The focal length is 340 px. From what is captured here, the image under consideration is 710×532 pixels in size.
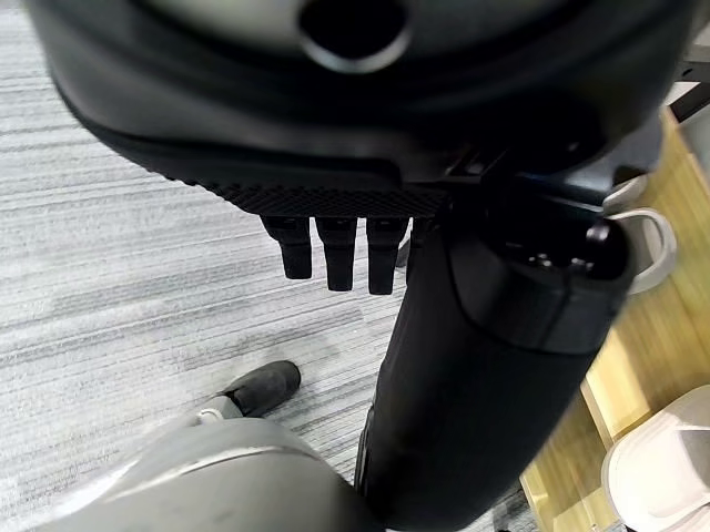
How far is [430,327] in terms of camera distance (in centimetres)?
5.8

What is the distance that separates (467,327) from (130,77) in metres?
0.059

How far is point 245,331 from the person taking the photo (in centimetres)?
53.3

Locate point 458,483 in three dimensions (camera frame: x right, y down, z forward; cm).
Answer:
(1.8, 4.2, 7.0)

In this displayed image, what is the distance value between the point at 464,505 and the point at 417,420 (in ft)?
0.087

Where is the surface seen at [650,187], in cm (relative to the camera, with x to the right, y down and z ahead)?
(31.3, -10.2, 37.8)

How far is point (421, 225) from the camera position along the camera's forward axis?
8.2 cm

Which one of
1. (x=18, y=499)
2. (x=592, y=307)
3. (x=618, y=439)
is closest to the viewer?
(x=592, y=307)

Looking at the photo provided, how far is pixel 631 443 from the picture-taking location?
29.6 centimetres

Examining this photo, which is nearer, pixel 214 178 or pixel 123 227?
pixel 214 178

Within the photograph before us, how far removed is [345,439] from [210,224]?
41.3cm

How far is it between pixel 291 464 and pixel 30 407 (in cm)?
57.9

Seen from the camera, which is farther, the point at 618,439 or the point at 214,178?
the point at 618,439

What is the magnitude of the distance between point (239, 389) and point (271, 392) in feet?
0.151

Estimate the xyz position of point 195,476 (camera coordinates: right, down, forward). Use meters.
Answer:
(-0.052, 0.058, 0.099)

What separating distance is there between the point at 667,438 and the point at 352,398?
40.1 centimetres

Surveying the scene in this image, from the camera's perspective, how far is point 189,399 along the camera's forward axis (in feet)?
1.631

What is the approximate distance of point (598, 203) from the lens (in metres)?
0.056

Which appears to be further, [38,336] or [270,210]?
[38,336]

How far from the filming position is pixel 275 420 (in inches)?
20.38

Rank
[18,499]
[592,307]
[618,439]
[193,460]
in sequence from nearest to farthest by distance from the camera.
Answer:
[592,307] < [193,460] < [618,439] < [18,499]

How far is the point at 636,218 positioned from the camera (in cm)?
33.3

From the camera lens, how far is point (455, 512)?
7.6 cm
